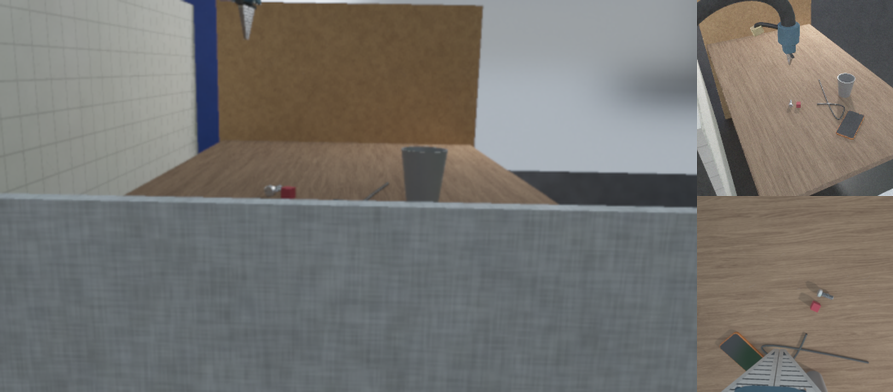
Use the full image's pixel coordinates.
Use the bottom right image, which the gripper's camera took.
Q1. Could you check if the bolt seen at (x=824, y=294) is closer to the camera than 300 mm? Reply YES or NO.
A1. NO

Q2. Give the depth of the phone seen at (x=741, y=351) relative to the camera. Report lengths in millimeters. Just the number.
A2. 435

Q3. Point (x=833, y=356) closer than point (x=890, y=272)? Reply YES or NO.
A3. NO

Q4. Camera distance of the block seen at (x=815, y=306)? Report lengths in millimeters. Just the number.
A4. 386

